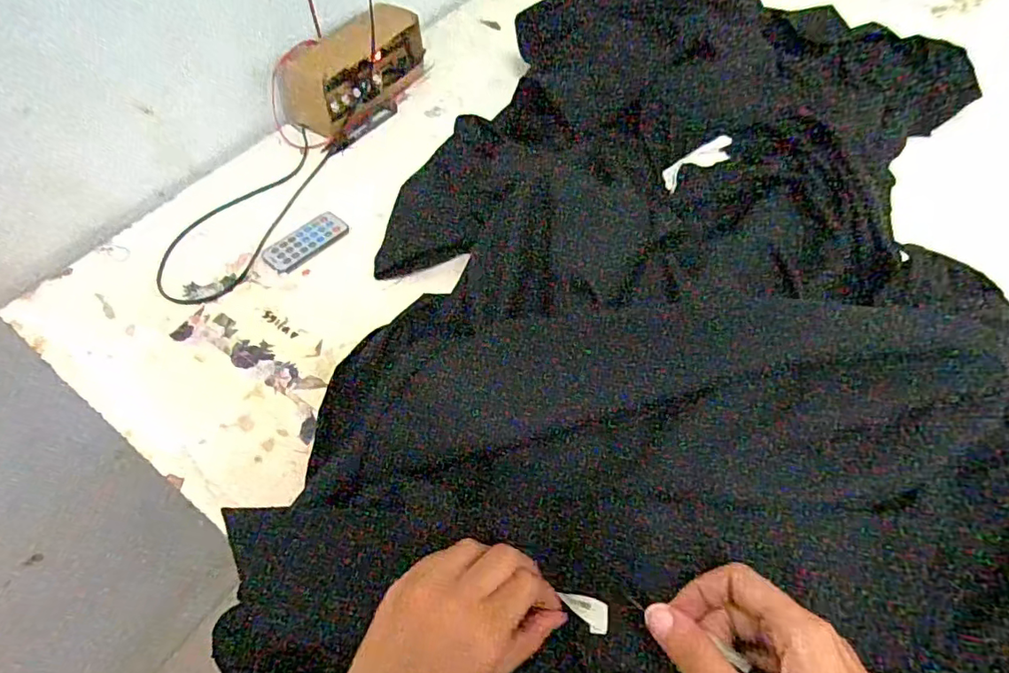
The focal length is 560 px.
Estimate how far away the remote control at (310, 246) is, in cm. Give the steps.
Edges: (268, 266), (342, 219)
Real span across the line of sight ≈ 8.9 cm
Span in pixels = sqrt((342 - 268)^2 + (266 - 219)^2) = 88 px
Depth = focal length * real span / span in pixels = 560 * 8.9 / 88 = 56.6 cm
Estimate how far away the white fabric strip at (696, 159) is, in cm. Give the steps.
Edges: (662, 182), (732, 141)
Real span across the line of sight ≈ 6.9 cm
Span in pixels = sqrt((732 - 662)^2 + (182 - 141)^2) = 81 px
Depth = focal length * real span / span in pixels = 560 * 6.9 / 81 = 47.7 cm
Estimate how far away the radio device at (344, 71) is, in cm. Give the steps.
Edges: (282, 113), (422, 38)
Real span across the line of sight ≈ 19.5 cm
Span in pixels = sqrt((422 - 282)^2 + (113 - 38)^2) = 159 px
Depth = focal length * real span / span in pixels = 560 * 19.5 / 159 = 68.7 cm
